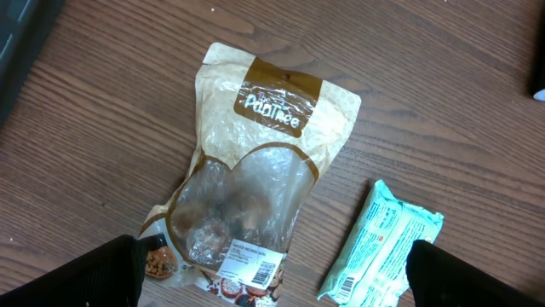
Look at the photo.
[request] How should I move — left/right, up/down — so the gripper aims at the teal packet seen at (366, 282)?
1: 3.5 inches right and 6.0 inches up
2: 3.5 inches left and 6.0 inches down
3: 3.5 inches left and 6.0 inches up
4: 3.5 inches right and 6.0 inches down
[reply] 4
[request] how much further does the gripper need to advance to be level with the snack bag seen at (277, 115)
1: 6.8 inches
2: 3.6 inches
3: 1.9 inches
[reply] 1
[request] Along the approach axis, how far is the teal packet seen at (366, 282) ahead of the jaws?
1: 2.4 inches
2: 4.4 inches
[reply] 2
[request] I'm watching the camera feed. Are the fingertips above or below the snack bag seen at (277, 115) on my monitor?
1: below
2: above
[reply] 1
